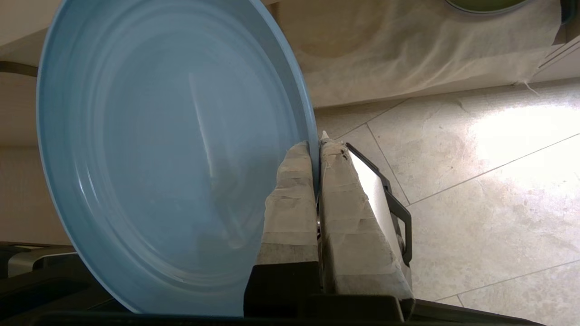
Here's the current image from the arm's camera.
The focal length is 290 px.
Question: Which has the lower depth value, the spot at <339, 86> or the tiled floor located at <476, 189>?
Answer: the spot at <339, 86>

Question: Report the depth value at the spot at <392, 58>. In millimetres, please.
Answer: Its depth is about 601 mm.

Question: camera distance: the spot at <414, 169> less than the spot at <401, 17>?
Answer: No

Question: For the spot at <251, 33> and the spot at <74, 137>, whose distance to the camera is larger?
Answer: The farther one is the spot at <74, 137>.

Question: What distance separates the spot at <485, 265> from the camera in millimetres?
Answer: It's 926 mm away.

